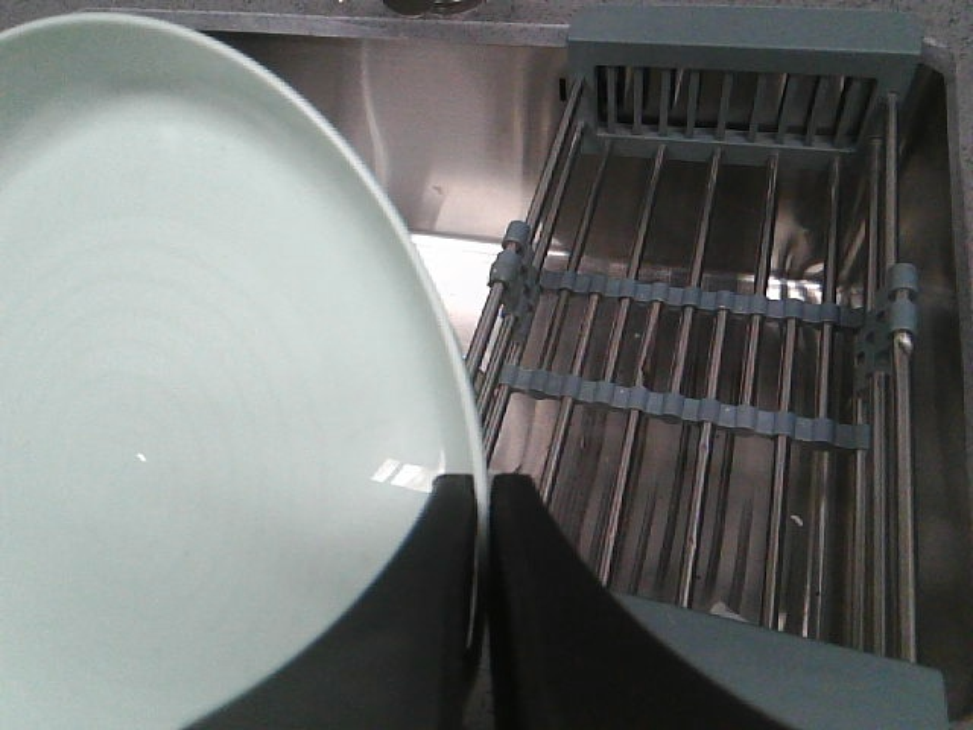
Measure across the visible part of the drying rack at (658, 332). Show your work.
True size ~ 19.2 cm
Edges: (476, 331), (913, 334)
Size in the image = sqrt((913 - 476)**2 + (334 - 331)**2) = 437 px
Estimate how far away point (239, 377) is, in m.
0.15
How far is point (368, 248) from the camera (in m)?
0.15
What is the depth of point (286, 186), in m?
0.15
